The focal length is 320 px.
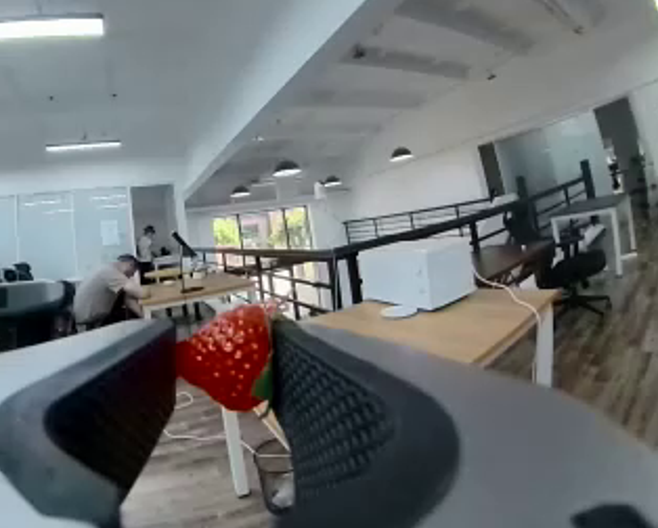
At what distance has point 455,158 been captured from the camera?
6.892 m

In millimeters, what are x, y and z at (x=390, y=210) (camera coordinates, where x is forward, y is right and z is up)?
(8060, 1563, 1276)

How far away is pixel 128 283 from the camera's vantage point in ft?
7.739

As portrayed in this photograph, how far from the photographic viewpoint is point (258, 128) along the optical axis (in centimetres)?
272.0

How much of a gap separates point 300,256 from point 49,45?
364.9 centimetres

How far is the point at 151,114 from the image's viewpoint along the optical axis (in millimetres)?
4725

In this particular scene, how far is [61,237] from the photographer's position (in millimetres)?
4246

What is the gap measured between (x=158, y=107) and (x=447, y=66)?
19.270 ft

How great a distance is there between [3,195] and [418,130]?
8.986 metres

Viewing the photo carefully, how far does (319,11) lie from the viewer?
1.407 metres

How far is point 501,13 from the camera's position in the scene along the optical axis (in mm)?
3779

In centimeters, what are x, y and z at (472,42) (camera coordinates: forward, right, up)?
(477.4, 283.7, 362.9)

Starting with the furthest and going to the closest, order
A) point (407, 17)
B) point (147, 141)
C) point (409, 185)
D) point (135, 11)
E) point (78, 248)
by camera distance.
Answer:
point (409, 185) → point (147, 141) → point (78, 248) → point (407, 17) → point (135, 11)

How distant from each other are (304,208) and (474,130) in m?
4.090

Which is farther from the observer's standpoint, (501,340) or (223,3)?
(223,3)

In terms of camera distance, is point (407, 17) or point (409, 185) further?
point (409, 185)

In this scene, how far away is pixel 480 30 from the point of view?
416.9 centimetres
